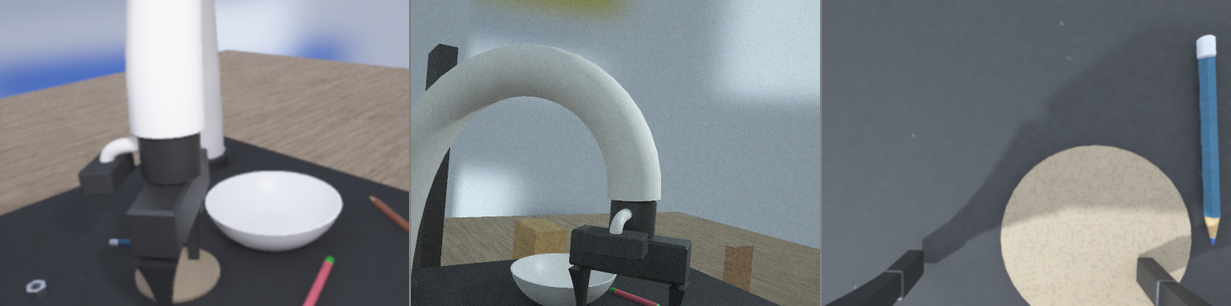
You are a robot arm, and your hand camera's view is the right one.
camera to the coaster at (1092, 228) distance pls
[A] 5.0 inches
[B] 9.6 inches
A
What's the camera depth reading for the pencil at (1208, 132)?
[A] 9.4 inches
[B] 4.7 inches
B
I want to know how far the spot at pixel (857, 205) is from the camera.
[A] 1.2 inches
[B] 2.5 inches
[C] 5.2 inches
C
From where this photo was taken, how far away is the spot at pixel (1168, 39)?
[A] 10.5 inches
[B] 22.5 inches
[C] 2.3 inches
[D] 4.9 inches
D
